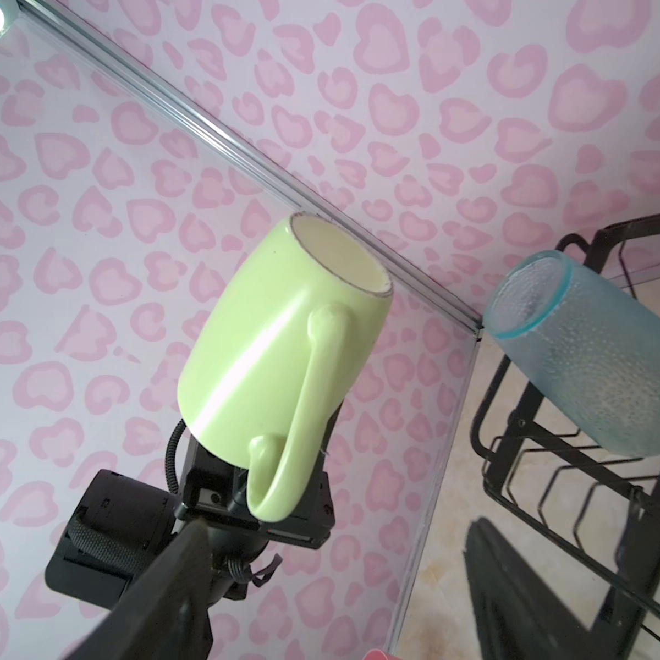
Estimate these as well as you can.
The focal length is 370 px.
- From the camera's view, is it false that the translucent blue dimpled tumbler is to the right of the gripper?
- No
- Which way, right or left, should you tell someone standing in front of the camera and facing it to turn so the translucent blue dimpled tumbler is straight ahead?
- Left
